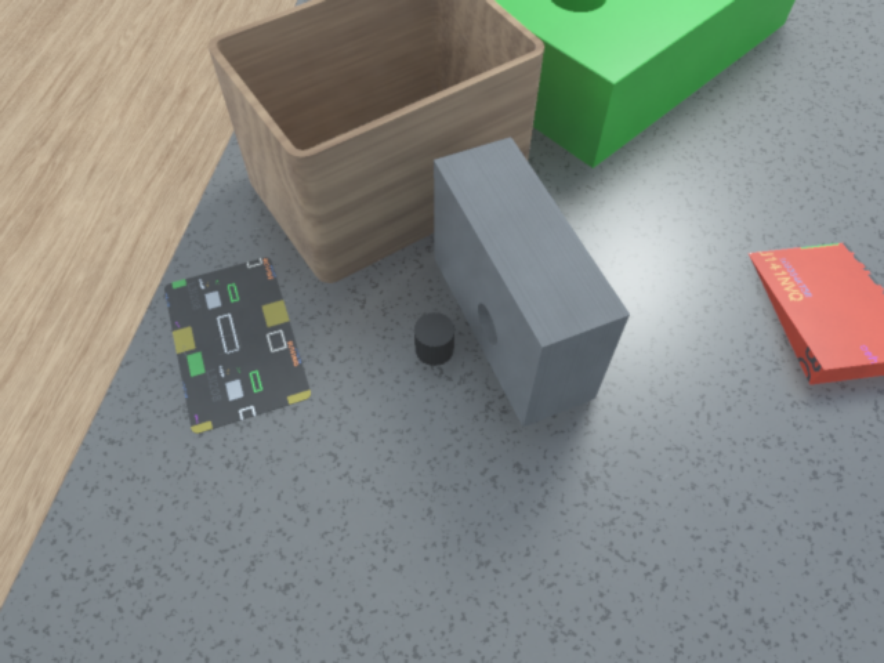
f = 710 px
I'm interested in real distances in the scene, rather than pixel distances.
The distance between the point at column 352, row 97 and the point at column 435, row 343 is 162 mm.
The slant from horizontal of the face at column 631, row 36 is 0 degrees.
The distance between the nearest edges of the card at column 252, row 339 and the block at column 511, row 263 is 79 mm.
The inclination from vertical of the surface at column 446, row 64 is 0 degrees.
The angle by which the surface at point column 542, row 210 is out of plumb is 90 degrees.
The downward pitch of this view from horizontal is 58 degrees.
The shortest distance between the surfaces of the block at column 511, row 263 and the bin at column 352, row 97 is 15 mm.
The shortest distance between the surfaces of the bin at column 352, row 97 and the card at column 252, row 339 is 14 mm.
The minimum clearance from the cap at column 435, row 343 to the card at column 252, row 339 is 51 mm.
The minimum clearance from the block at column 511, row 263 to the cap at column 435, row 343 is 11 mm.
